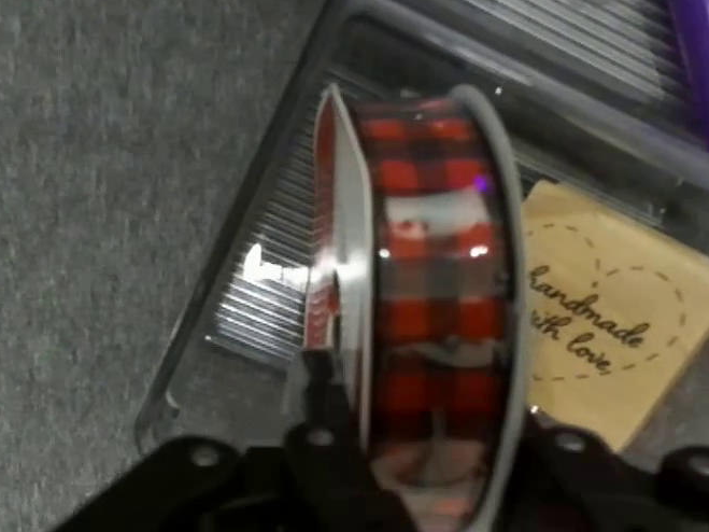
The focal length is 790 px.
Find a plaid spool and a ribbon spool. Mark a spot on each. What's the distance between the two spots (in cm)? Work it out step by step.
Plaid spool: at (441, 320), depth ~ 12.6 cm
Ribbon spool: at (417, 280), depth ~ 12.5 cm
Difference in the image plane ~ 0.7 cm
Depth difference = 12.6 - 12.5 = 0.1 cm
Straight-line distance = sqrt(difference in the image plane**2 + depth difference**2) = sqrt(0.7**2 + 0.1**2) = 0.7 cm
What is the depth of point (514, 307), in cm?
12.6
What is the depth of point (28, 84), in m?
0.21
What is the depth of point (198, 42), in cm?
20.4
